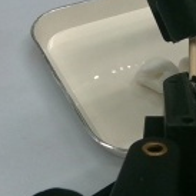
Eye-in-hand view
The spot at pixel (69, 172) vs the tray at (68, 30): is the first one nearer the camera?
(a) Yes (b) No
(a)

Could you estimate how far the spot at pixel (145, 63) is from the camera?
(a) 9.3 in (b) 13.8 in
(a)

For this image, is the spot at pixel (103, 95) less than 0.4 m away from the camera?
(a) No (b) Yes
(b)

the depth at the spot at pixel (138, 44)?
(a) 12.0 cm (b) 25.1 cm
(b)

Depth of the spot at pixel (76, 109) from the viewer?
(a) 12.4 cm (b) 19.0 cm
(b)

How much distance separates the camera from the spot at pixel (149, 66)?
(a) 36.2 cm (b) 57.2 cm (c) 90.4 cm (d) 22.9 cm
(d)

